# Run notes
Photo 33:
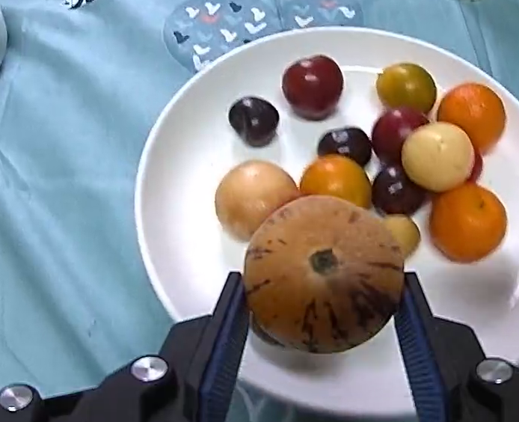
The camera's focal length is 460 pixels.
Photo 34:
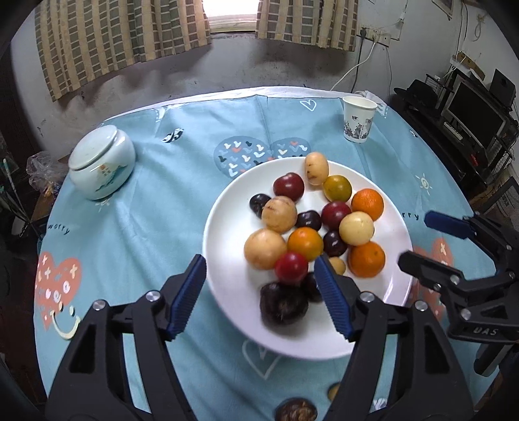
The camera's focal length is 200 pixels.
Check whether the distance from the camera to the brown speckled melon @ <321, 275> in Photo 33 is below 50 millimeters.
no
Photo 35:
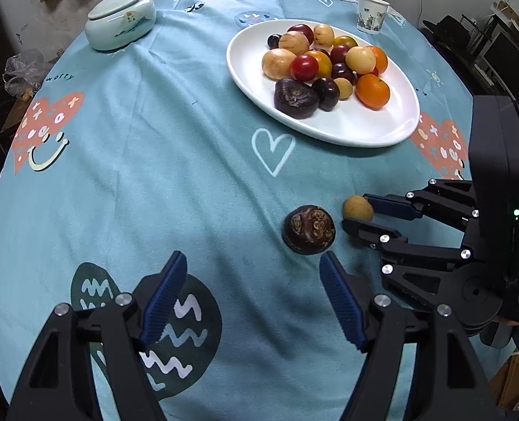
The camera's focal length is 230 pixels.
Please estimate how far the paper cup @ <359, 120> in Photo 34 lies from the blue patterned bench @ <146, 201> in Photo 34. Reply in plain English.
Straight-line distance, the paper cup @ <359, 120> in Photo 34 to the blue patterned bench @ <146, 201> in Photo 34: 392 millimeters.
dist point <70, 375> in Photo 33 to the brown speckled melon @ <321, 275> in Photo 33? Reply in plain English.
The direct distance between point <70, 375> in Photo 33 and the brown speckled melon @ <321, 275> in Photo 33 works out to 186 millimeters.
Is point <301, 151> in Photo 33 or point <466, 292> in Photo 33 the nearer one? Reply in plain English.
Between point <301, 151> in Photo 33 and point <466, 292> in Photo 33, the one more in the foreground is point <466, 292> in Photo 33.
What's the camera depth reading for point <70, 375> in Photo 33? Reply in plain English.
Point <70, 375> in Photo 33 has a depth from the camera of 226 millimeters.
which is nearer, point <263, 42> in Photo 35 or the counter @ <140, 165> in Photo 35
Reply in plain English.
The nearer to the camera, of point <263, 42> in Photo 35 and the counter @ <140, 165> in Photo 35, is the counter @ <140, 165> in Photo 35.
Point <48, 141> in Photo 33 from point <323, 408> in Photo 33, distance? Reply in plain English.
In the real scene, point <48, 141> in Photo 33 and point <323, 408> in Photo 33 are separated by 250 millimeters, point to point.
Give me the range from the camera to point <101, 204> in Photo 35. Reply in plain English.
The camera sees point <101, 204> in Photo 35 at a depth of 181 millimeters.
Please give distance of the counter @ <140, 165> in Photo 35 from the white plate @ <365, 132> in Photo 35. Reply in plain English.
The estimated distance from the white plate @ <365, 132> in Photo 35 to the counter @ <140, 165> in Photo 35 is 240 millimeters.
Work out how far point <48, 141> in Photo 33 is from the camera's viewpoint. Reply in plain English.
From the lens, point <48, 141> in Photo 33 is about 303 millimeters away.
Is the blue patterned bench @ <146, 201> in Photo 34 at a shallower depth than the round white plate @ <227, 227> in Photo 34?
no
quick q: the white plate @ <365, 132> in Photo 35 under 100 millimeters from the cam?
no
